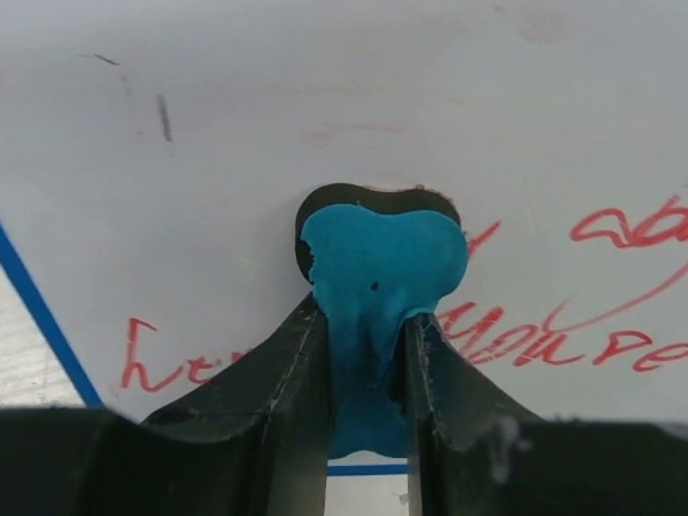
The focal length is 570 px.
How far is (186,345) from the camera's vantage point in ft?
0.556

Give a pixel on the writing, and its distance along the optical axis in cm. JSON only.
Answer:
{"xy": [675, 237], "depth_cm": 14.2}

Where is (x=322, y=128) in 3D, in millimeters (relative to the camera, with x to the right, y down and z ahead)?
(-4, -28, 123)

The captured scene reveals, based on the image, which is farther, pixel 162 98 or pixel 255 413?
pixel 162 98

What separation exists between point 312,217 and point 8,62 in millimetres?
69

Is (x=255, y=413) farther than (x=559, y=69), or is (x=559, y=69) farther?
(x=559, y=69)

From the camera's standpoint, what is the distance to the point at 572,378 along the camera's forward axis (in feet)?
0.585

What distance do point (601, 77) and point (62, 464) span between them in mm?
121

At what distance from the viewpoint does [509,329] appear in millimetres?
165

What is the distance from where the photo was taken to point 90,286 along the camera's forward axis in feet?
0.512

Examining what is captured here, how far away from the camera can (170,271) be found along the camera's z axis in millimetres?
151

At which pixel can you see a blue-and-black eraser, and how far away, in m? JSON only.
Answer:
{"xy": [380, 269], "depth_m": 0.120}

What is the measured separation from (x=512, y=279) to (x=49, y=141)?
0.117 meters

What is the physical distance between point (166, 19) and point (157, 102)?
0.017 meters

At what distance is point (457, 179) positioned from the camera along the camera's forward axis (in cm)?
13.0

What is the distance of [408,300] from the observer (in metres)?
0.123

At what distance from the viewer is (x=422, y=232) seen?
0.390 ft

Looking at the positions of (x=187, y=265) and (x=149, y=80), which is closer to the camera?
(x=149, y=80)

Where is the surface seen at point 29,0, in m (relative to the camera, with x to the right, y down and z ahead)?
(-0.060, -0.049, 0.112)
